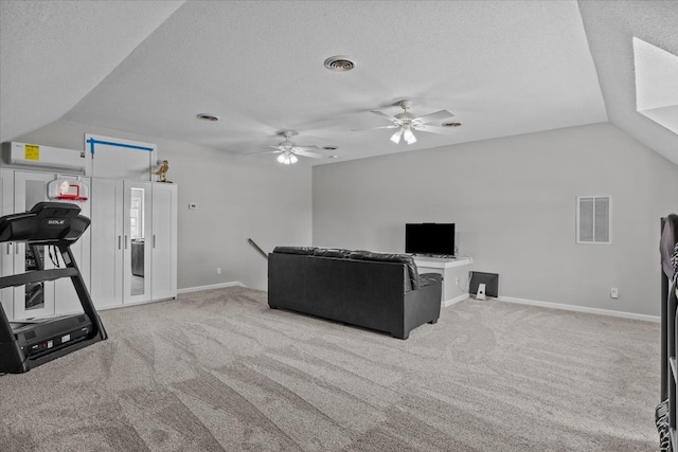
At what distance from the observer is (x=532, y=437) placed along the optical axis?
206 cm

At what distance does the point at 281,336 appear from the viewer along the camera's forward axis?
3.88m

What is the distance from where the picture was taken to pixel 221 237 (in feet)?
22.9

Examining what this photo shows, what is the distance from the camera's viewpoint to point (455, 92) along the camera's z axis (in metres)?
3.92

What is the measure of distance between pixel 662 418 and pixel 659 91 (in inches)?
109

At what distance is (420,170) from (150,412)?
5770 millimetres

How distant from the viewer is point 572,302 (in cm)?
523

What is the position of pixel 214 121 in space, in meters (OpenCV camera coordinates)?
(-1.69, -1.42, 4.99)

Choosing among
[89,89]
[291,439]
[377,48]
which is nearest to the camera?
[291,439]

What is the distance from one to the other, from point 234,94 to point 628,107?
4.02m

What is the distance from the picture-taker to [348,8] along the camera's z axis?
7.81 feet

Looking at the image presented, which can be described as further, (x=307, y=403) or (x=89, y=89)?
(x=89, y=89)

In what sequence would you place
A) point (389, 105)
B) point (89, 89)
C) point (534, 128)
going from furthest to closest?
point (534, 128) > point (389, 105) > point (89, 89)

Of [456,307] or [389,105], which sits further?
[456,307]

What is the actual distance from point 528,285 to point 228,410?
4877 millimetres

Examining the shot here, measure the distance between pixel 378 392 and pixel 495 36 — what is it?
107 inches

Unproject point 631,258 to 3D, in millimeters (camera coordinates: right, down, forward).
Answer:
(3804, 426, 4773)

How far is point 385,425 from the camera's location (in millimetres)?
2186

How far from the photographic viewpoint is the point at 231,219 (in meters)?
7.13

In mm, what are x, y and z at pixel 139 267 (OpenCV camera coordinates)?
(-2895, 599, 5328)

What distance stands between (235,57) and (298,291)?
283cm

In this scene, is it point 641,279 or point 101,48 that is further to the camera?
point 641,279

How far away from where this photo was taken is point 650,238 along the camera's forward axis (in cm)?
464
